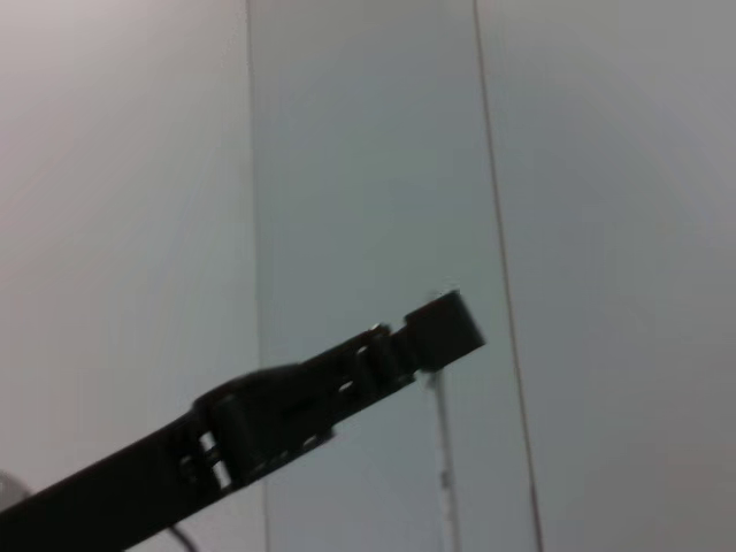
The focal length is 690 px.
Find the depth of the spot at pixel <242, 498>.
31.8 inches
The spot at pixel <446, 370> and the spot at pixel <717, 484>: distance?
9.6 inches
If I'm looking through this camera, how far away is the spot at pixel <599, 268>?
20.2 inches
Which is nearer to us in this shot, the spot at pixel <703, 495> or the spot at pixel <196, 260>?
the spot at pixel <703, 495>
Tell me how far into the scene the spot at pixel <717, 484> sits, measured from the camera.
17.2 inches
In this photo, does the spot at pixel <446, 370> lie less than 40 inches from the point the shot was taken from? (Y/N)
Y
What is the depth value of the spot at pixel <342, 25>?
31.8 inches
